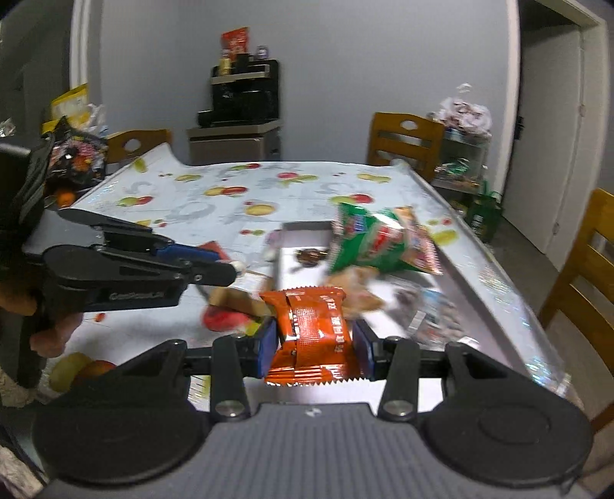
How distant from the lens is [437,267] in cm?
31.4

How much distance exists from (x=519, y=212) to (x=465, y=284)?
2750 mm

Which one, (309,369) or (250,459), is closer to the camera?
(250,459)

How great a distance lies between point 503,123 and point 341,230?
5.332ft

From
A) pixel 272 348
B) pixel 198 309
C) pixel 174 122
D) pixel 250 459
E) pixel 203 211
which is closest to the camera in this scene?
pixel 250 459

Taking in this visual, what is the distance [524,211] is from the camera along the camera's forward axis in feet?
7.131

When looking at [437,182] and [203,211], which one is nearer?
[203,211]

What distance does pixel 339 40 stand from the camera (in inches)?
48.28

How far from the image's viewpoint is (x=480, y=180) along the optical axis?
1352 mm

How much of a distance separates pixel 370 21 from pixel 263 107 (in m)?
0.779

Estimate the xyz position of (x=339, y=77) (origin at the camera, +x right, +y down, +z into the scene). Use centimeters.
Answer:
(14.3, -97.2, 134.0)

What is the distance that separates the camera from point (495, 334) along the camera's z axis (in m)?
0.224

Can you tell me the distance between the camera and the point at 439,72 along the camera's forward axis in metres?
1.220

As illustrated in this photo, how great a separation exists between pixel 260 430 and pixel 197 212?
1.778ft

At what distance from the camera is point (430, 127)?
3.966ft

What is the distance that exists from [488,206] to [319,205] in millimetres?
1305

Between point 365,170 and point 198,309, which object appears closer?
point 198,309

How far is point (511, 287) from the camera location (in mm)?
281

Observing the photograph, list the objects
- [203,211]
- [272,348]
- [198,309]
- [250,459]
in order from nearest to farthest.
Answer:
1. [250,459]
2. [272,348]
3. [198,309]
4. [203,211]

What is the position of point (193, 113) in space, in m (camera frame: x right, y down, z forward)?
(-0.744, -0.893, 1.522)

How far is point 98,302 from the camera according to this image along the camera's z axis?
116 mm

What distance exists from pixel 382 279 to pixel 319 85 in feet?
4.659

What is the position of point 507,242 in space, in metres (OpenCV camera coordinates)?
(1.693, -0.116, 2.078)
